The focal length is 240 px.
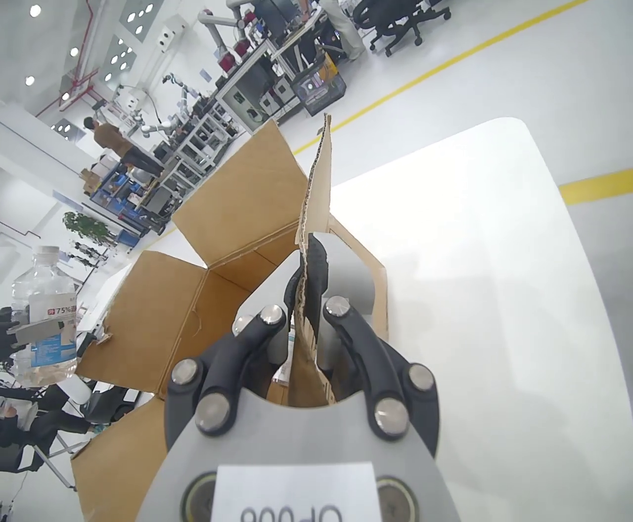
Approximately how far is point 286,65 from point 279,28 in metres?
0.477

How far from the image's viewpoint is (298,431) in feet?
0.182

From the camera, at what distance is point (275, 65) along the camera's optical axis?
2.894m

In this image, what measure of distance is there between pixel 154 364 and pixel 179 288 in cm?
12.2

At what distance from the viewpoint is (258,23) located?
2590 millimetres

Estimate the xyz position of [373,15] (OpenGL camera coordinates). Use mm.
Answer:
(664, 2344, -2125)

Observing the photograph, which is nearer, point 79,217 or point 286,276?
point 286,276

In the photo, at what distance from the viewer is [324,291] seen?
0.324 ft

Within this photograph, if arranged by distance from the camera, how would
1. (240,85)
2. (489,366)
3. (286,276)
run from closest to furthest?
(286,276), (489,366), (240,85)

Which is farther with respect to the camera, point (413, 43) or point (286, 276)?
point (413, 43)

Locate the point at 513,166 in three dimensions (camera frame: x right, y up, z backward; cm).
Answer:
(30.5, 13.0, -32.4)

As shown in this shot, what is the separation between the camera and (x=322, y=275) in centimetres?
10.2

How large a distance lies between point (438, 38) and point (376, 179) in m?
2.724

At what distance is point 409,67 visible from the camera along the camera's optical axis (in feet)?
6.815

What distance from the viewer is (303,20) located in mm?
2513

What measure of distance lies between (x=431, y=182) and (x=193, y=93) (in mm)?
6311

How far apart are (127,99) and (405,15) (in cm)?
608.4

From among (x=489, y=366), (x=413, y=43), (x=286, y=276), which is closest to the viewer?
(x=286, y=276)

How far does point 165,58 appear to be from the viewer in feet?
16.121

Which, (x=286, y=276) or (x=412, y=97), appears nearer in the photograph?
(x=286, y=276)

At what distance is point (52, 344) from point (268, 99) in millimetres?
3585

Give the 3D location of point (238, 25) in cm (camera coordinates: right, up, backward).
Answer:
(-86.5, 296.1, -285.1)

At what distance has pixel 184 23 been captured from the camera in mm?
4454
